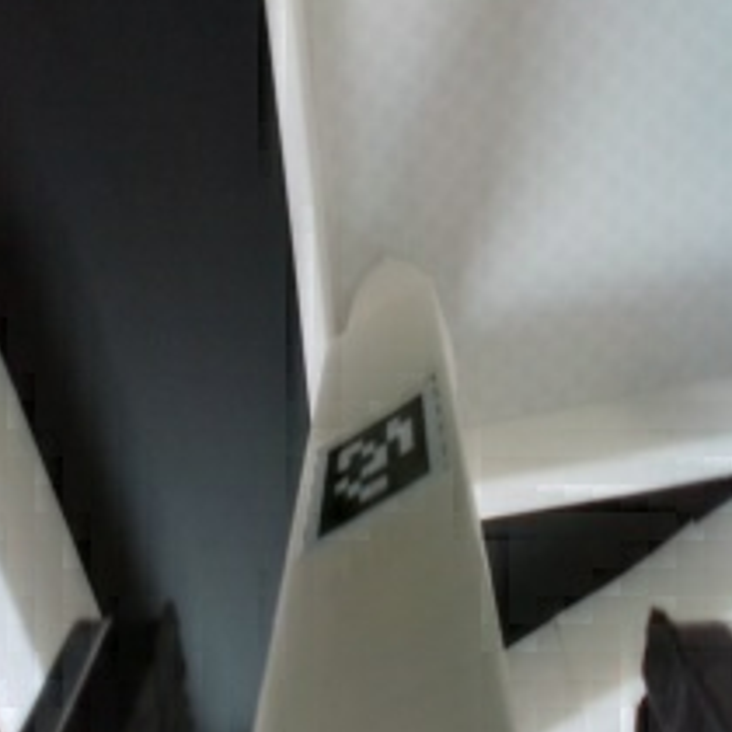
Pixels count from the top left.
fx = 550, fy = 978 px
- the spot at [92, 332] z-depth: 7 inches.
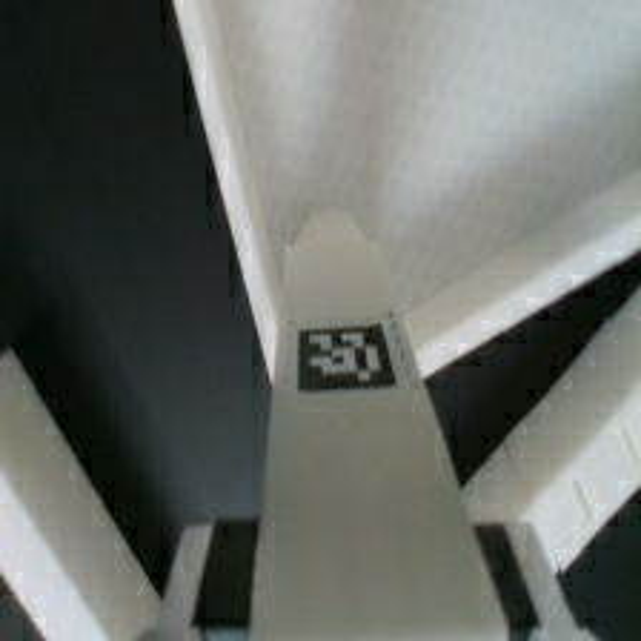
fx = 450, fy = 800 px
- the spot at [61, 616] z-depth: 7 inches.
